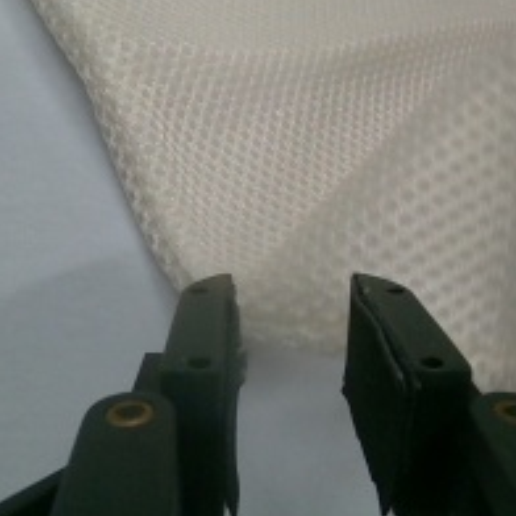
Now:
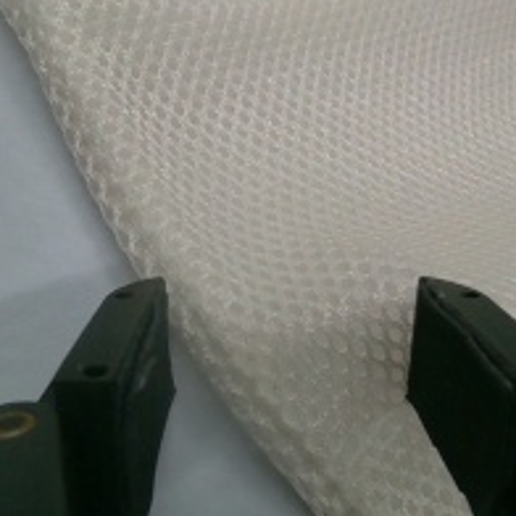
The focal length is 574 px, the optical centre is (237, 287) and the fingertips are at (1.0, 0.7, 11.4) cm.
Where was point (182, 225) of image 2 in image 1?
[197, 230]
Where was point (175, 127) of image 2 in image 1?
[199, 149]
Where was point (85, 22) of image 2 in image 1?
[133, 62]
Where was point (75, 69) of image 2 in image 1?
[123, 100]
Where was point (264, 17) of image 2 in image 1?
[273, 61]
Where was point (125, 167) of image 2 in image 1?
[158, 182]
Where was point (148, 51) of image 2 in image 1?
[181, 86]
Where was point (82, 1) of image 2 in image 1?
[131, 45]
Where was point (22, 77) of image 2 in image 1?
[77, 103]
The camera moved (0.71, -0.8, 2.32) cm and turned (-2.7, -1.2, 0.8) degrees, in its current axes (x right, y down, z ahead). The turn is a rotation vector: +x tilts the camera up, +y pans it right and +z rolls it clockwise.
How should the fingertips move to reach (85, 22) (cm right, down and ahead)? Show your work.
In image 1: (133, 62)
Lens distortion: small
Without the rotation = (133, 62) rotated by (2.7, 1.2, -0.8) degrees = (140, 33)
Disparity in x = 140 - 85 = 55 px
Pixels from centre = 140 - 237 = -97 px
Depth = (focal length * move right - pixels from centre * move ahead) / disparity = (574 * 0.71 - (-97) * 2.32) / 55 = (407.54 - (-225.04)) / 55 = 632.58 / 55 = 11.5 cm
Right of the camera = (x - centre x) * depth / focal length = (85 - 237) * 11.5 / 574 = -3.0 cm
Down from the camera = (y - centre y) * depth / focal length = (22 - 287) * 11.5 / 574 = -5.3 cm
Offset = (right, down, depth) - fingertips = (-3.0, -5.3, 11.5) - (1.0, 0.7, 11.4) = (-4.0, -6.0, 0.1) cm
Between the fingers? no
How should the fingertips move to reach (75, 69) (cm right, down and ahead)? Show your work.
In image 1: (123, 100)
Lens distortion: small
Without the rotation = (123, 100) rotated by (2.7, 1.2, -0.8) degrees = (131, 72)
Disparity in x = 131 - 75 = 56 px
Pixels from centre = 131 - 237 = -106 px
Depth = (focal length * move right - pixels from centre * move ahead) / disparity = (574 * 0.71 - (-106) * 2.32) / 56 = (407.54 - (-245.92)) / 56 = 653.46 / 56 = 11.7 cm
Right of the camera = (x - centre x) * depth / focal length = (75 - 237) * 11.7 / 574 = -3.3 cm
Down from the camera = (y - centre y) * depth / focal length = (69 - 287) * 11.7 / 574 = -4.4 cm
Offset = (right, down, depth) - fingertips = (-3.3, -4.4, 11.7) - (1.0, 0.7, 11.4) = (-4.3, -5.1, 0.3) cm
Between the fingers? no
